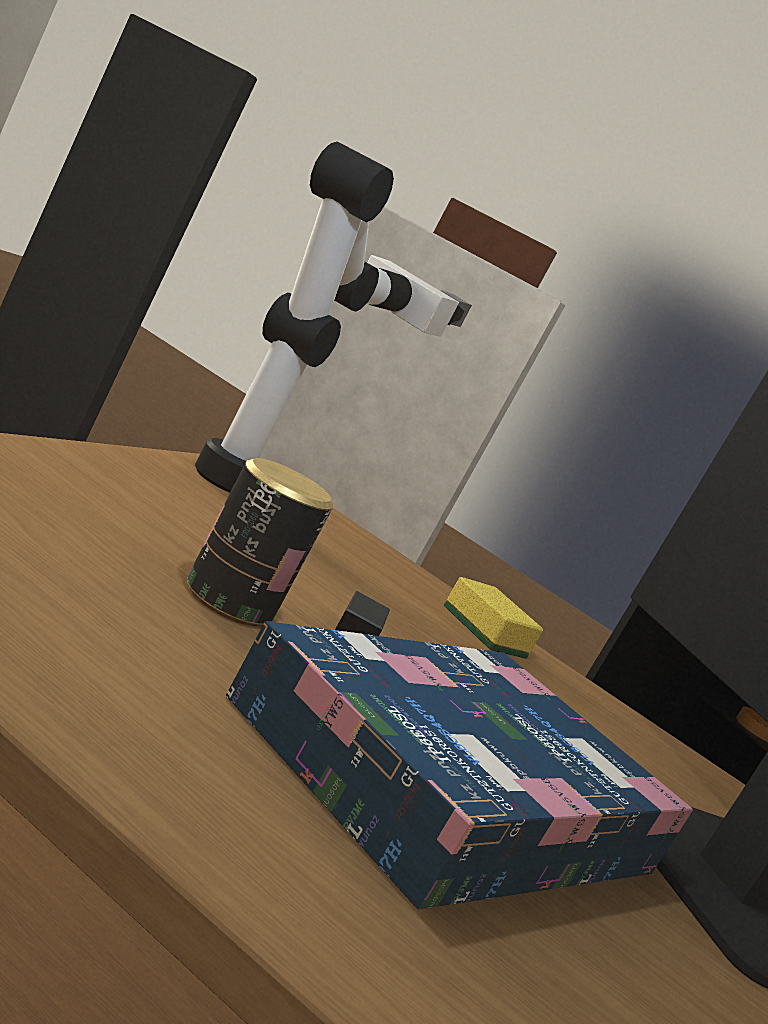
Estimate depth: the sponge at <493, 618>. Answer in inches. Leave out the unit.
44.5
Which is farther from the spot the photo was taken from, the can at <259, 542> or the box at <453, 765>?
can
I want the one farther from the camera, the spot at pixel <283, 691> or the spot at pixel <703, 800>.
spot at pixel <703, 800>
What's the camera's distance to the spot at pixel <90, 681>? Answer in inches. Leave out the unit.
26.0
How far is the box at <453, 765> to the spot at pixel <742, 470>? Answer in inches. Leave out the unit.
19.4
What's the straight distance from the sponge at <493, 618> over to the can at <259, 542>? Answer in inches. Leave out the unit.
14.3
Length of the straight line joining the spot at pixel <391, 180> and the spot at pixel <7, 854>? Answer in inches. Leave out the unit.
49.5
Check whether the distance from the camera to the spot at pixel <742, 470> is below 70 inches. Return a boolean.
True
